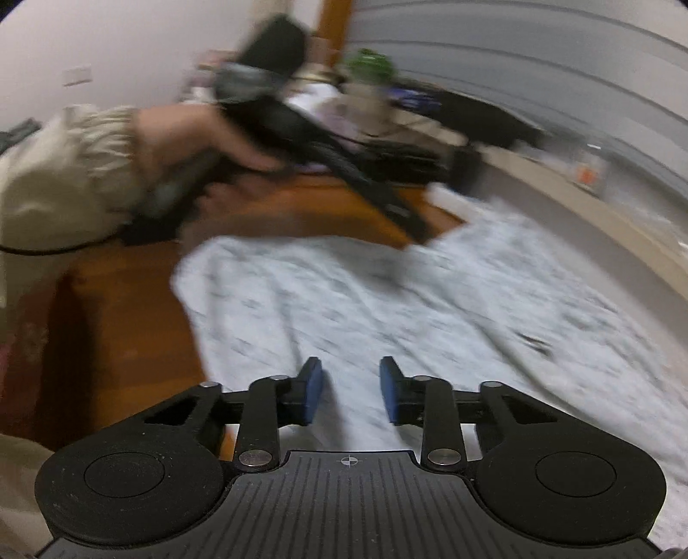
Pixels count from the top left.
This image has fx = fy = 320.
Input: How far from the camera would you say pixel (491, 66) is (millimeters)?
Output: 451 millimeters.
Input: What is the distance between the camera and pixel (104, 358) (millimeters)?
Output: 153 millimeters.
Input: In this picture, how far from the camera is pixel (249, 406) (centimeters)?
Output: 7.8 centimeters.
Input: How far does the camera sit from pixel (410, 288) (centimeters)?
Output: 23.9 centimeters.
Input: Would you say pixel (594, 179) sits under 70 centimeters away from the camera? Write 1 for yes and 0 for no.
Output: 1
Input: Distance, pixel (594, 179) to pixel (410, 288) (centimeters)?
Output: 28.7 centimeters.
